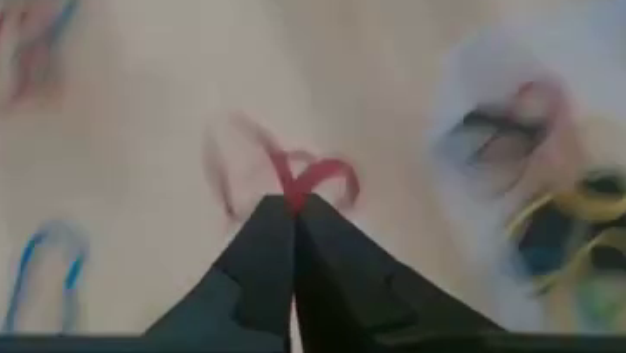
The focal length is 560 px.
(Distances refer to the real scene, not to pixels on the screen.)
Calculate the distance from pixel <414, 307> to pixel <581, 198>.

The real-world distance between pixel <414, 307> and pixel <581, 198> is approximately 0.295 m.

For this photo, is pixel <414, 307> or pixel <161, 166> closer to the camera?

Out of pixel <414, 307> and pixel <161, 166>, closest to the camera is pixel <414, 307>.

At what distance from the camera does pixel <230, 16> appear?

The camera depth at pixel <230, 16> is 0.355 m.

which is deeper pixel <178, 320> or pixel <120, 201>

Between pixel <178, 320> and pixel <120, 201>, the one lying at greater depth is pixel <120, 201>.

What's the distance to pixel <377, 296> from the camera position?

As far as I can tell, pixel <377, 296> is 0.071 m from the camera.

